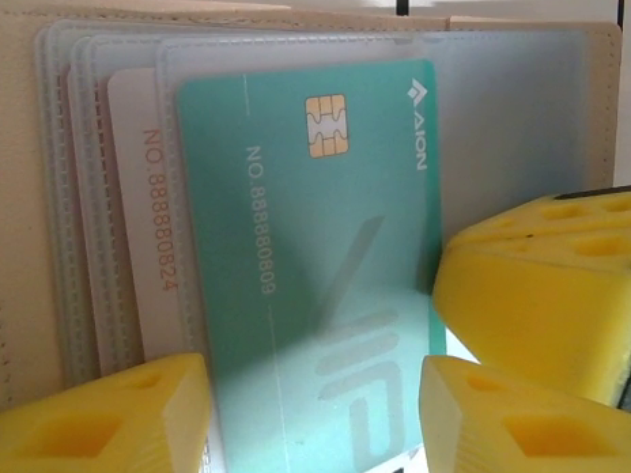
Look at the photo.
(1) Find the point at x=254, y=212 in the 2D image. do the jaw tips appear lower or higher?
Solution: lower
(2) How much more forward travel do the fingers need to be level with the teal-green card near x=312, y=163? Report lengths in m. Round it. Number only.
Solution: 0.02
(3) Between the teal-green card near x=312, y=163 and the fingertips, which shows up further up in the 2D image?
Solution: the teal-green card near x=312, y=163
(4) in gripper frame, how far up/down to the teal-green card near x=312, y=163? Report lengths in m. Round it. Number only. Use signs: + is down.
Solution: -0.03
